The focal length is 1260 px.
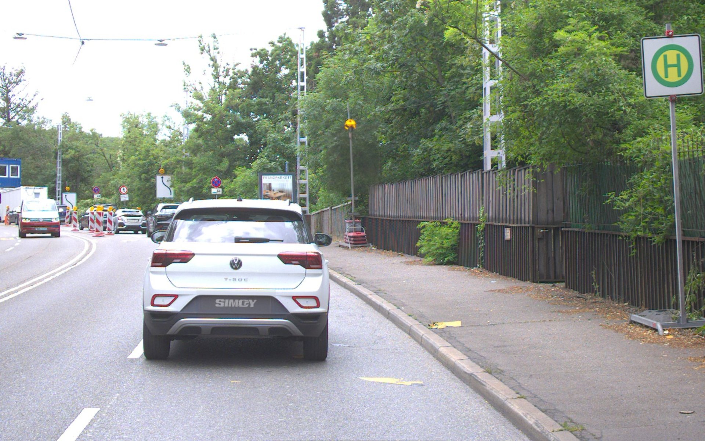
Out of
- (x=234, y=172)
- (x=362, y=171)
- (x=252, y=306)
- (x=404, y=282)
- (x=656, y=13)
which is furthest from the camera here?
(x=234, y=172)

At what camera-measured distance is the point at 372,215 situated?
3869 cm

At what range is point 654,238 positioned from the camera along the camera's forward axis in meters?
13.9

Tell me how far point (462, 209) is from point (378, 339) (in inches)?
513

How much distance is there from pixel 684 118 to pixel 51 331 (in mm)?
8036

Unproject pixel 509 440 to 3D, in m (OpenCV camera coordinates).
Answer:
(1.06, 1.47, 8.34)

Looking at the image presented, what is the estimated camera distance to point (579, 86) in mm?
15845

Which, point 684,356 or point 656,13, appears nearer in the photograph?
point 684,356

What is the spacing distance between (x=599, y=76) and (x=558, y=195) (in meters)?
5.54

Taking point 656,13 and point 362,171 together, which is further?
point 362,171

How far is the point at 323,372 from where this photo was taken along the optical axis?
37.7 feet

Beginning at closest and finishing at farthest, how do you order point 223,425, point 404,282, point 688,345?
point 223,425
point 688,345
point 404,282

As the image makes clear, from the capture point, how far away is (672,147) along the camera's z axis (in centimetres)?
1413

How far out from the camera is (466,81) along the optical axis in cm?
3243

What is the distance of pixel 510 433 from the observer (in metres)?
8.56

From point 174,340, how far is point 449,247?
1617cm

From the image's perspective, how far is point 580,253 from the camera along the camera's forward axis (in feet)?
59.9

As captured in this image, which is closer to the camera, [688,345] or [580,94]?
[688,345]

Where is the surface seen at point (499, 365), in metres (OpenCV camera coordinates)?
(1.31, 1.31, 11.09)

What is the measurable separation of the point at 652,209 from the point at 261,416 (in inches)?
285

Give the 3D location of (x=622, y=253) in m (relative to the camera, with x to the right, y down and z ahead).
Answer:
(3.50, 0.47, 16.17)

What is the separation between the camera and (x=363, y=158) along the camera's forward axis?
3836 centimetres

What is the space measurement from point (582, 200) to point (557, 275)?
1314 millimetres
